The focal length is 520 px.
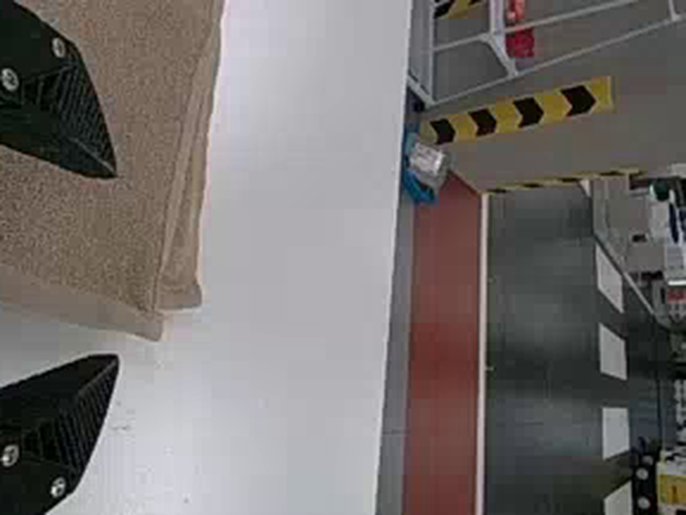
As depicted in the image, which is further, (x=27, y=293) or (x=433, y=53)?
(x=433, y=53)

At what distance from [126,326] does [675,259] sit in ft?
33.507

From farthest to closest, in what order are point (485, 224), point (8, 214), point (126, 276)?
1. point (485, 224)
2. point (126, 276)
3. point (8, 214)

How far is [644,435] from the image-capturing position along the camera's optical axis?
9052 mm

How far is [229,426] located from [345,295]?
16.1cm

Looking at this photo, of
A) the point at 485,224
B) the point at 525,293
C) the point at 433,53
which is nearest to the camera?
the point at 433,53

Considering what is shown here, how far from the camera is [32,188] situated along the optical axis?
0.220m

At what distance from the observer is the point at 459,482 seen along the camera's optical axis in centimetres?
264.6

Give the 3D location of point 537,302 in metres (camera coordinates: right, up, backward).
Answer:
(1.505, -0.353, -4.125)

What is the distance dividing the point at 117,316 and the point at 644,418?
10.735 meters

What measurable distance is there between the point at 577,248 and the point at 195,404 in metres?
5.946

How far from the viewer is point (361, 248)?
0.475 meters

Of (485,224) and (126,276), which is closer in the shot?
(126,276)

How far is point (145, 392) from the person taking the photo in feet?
0.913

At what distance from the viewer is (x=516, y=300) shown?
365.4 cm

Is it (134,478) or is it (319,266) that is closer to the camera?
(134,478)

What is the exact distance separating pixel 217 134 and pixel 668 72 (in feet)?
6.978

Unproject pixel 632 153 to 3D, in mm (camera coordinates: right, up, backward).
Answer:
(1338, 485, -2490)

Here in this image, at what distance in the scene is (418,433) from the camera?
231.6 cm

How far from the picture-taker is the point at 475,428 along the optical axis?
288.1 centimetres

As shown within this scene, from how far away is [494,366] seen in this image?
322.2cm

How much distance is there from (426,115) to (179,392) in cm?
235.7

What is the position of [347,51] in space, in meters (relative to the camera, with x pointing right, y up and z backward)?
(0.003, 0.191, -0.480)
